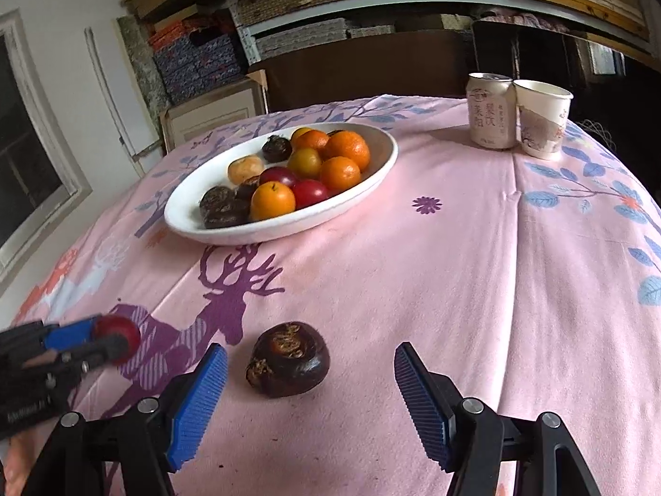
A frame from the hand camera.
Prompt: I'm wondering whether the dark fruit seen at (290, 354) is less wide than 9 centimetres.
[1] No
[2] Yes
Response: [2]

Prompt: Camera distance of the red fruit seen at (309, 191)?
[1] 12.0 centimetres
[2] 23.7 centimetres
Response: [2]

